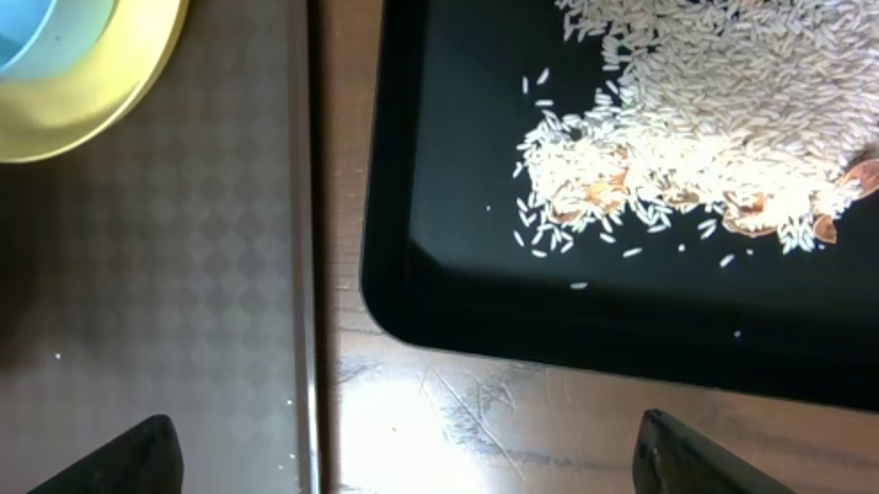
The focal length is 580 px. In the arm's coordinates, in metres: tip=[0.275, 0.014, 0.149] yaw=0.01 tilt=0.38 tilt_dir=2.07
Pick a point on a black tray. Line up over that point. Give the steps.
Black tray: pixel (830, 326)
Going straight down, the gripper lands at: (465, 301)
Error right in the image ≈ 0.143 m
Error up in the image ≈ -0.005 m
Image right, in the arm's axes = (cos(yaw), sin(yaw)) = (cos(0.01), sin(0.01)) = (1.000, 0.010)
Image up, in the arm's axes = (-sin(yaw), cos(yaw)) = (-0.010, 1.000)
Move = error right * image right + error up * image up = 0.143 * (1.000, 0.010) + (-0.005) * (-0.010, 1.000) = (0.143, -0.004) m
New position = tip + move = (0.275, 0.014) + (0.143, -0.004) = (0.418, 0.010) m
Distance to move = sqrt(0.143^2 + (-0.004)^2) = 0.143 m
Already lined up (within 0.02 m)? 0.143 >= 0.02, so no
